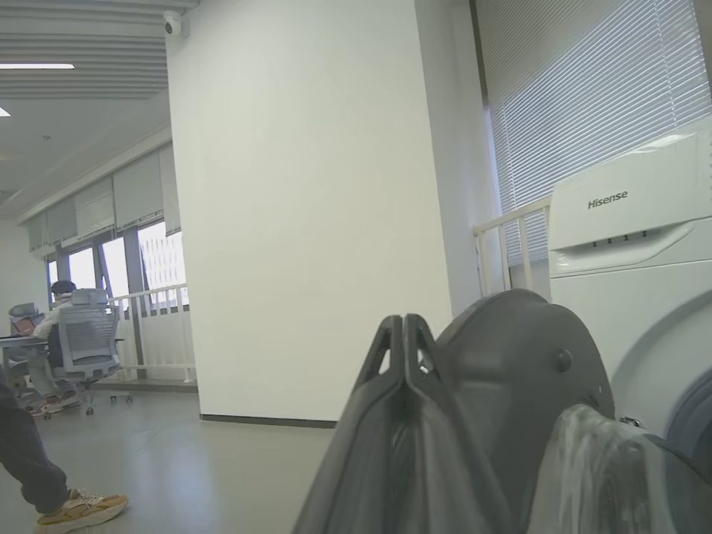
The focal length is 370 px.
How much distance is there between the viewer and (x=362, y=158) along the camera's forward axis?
1.729 meters

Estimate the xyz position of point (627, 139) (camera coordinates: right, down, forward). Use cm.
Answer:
(94.4, -44.4, 117.1)

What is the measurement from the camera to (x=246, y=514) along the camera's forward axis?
1222mm

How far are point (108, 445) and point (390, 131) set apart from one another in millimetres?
2217

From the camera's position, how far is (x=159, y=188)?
317.5cm

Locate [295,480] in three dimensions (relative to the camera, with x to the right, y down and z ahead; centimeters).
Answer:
(-22.8, 81.6, 141.4)

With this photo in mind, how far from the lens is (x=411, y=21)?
5.079 feet

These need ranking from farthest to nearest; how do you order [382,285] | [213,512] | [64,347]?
1. [64,347]
2. [382,285]
3. [213,512]

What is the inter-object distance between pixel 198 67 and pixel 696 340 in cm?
261.6

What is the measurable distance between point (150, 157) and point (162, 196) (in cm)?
36.0

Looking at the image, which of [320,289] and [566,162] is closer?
[566,162]

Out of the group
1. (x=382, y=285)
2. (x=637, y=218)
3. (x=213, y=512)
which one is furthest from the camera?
(x=382, y=285)

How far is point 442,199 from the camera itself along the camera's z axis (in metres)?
1.585

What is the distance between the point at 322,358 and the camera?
1.892 meters

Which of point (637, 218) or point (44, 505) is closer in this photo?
point (637, 218)

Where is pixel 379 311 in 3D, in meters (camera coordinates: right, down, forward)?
(0.113, 0.212, 1.725)

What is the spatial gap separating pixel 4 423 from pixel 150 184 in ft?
7.753

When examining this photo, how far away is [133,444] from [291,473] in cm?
108.6

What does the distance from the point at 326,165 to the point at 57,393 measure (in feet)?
9.129

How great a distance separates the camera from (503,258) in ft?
5.558

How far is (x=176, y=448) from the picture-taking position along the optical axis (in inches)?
74.72

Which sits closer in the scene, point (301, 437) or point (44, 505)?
point (44, 505)

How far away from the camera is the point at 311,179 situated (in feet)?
6.152
